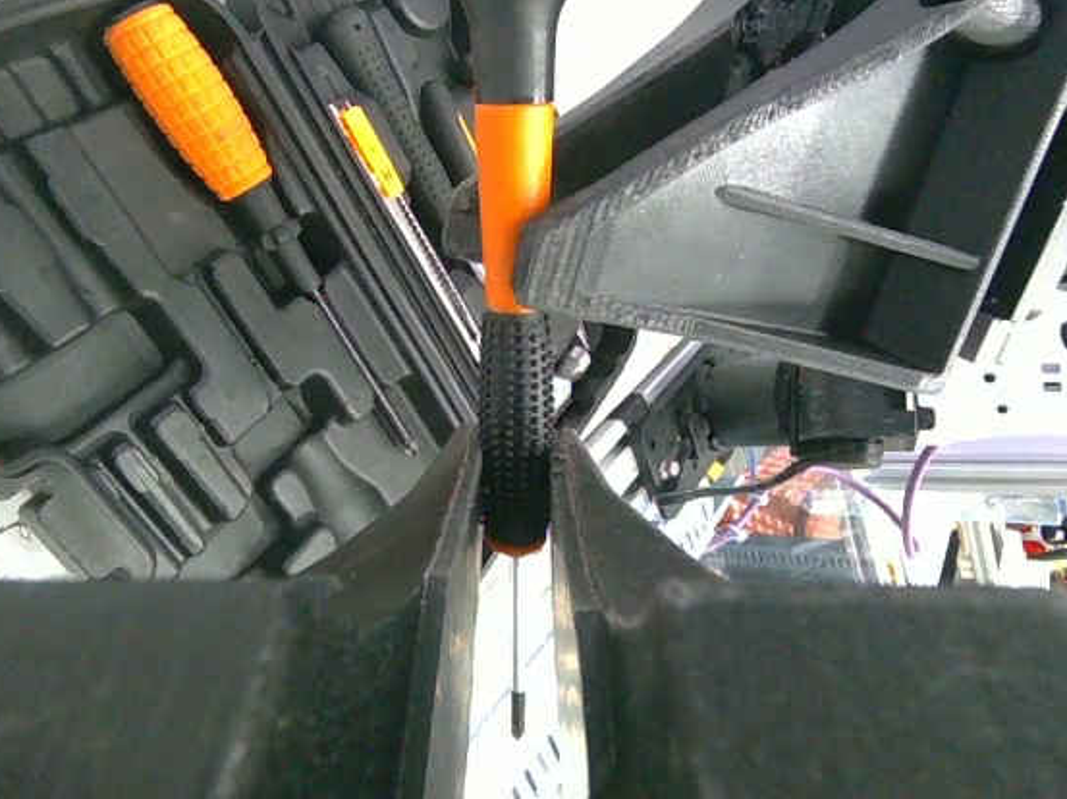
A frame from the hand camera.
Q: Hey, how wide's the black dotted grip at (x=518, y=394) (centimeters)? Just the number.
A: 1.1
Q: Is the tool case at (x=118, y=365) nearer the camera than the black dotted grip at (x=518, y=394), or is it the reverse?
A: black dotted grip
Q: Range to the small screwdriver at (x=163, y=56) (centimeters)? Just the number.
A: 23.4
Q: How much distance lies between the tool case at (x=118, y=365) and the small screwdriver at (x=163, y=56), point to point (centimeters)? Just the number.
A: 9.8
